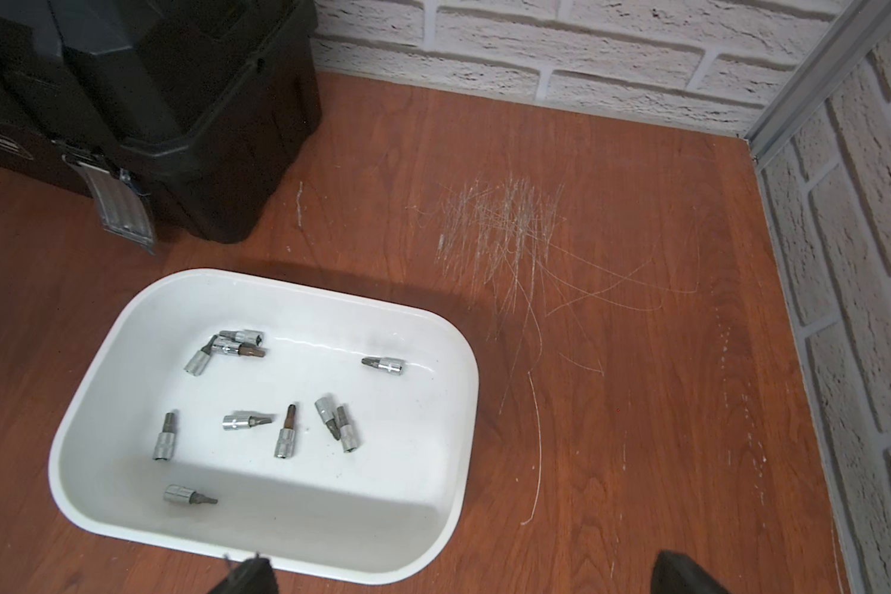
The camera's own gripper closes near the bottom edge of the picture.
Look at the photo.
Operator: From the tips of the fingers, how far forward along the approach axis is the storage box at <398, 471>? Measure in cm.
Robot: roughly 17cm
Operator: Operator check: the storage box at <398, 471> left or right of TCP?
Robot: left
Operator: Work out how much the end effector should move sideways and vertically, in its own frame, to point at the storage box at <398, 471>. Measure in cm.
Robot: left by 5cm, down by 13cm
